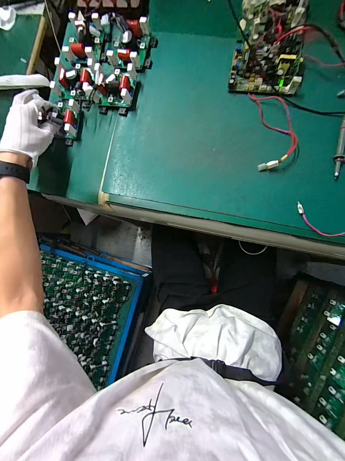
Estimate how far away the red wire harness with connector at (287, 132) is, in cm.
34.8
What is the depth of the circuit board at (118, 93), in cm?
38.7
